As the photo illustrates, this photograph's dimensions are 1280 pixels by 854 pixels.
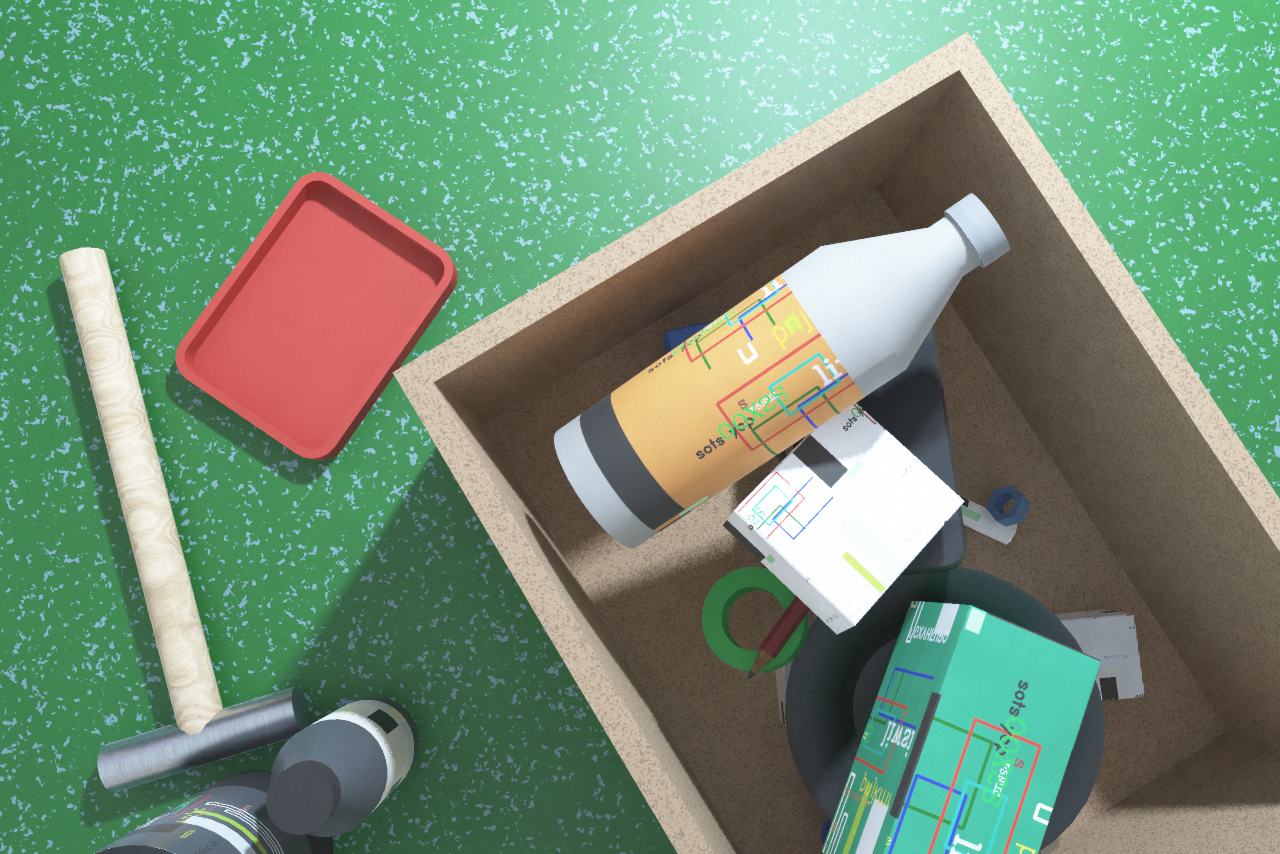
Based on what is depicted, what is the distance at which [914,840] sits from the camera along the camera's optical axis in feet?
1.46

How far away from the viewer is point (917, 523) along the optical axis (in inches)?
19.22

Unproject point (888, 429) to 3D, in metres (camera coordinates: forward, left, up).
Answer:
(0.539, -0.123, -0.001)

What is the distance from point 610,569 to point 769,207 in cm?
22.9

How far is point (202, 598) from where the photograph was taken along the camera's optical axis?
0.63 meters

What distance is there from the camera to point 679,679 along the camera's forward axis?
2.050 feet

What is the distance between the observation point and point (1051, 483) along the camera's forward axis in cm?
63.8

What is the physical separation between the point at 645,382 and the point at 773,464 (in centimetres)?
17.6

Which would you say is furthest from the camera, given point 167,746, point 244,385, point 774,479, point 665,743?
point 244,385

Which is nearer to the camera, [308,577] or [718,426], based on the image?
[718,426]

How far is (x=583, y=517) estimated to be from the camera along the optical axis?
634 mm

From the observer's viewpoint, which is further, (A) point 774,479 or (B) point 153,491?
(B) point 153,491

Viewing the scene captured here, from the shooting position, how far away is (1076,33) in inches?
26.42

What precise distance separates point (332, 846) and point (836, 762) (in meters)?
0.29

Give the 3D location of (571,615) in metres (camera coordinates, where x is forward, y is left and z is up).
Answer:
(0.464, 0.029, -0.080)

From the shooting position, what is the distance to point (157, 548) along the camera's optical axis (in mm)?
609

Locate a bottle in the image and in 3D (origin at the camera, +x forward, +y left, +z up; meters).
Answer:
(342,767), at (0.509, 0.139, -0.159)

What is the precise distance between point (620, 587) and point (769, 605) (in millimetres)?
87

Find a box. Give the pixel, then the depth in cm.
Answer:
(843, 516), 48.5 cm
